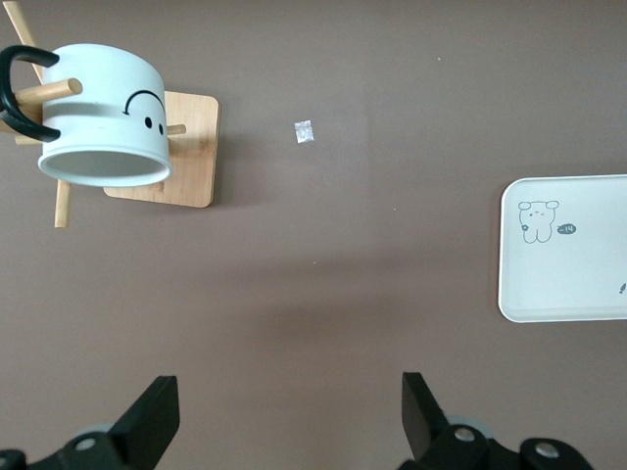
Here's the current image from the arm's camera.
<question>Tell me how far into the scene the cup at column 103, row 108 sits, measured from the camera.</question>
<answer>~273mm</answer>
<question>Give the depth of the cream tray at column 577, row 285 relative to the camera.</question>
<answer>~574mm</answer>
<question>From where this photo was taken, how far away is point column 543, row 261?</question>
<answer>~570mm</answer>
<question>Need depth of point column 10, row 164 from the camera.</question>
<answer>~564mm</answer>
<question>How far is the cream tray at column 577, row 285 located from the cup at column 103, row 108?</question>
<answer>~650mm</answer>
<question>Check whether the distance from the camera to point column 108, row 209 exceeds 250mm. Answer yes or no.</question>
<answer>yes</answer>
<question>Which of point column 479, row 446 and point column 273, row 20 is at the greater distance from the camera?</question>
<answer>point column 273, row 20</answer>
